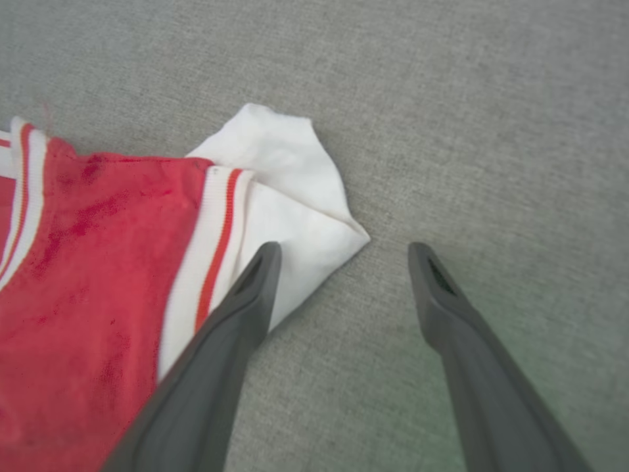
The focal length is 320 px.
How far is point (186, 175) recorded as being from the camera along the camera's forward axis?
125 millimetres

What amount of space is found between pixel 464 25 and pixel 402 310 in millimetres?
123

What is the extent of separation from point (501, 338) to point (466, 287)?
0.066 feet

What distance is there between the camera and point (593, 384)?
9.3 centimetres

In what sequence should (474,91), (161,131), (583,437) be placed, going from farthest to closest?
(161,131) → (474,91) → (583,437)

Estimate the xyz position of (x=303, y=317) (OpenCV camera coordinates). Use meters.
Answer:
(-0.004, 0.030, 0.119)

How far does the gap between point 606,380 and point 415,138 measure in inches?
4.16

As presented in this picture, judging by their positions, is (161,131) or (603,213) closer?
(603,213)

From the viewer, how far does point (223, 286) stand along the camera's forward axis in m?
0.114

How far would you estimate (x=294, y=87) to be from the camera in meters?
0.139

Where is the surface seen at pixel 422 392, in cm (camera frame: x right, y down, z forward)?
(3.6, 5.3, 10.5)

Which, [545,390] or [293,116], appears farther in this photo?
[293,116]

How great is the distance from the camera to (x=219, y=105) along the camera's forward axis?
146 mm

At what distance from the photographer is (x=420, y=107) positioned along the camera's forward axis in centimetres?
12.5

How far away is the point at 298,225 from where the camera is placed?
11.3cm

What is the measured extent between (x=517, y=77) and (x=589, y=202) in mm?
56

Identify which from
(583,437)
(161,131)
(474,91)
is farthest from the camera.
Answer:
(161,131)

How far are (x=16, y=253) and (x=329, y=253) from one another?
12.5cm

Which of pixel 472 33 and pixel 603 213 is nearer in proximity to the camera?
pixel 603 213

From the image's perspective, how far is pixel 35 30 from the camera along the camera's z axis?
0.188m

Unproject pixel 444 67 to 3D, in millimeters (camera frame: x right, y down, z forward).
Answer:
(54, -70, 127)

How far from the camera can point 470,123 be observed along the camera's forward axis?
11.9cm

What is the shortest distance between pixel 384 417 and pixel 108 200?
0.425 feet
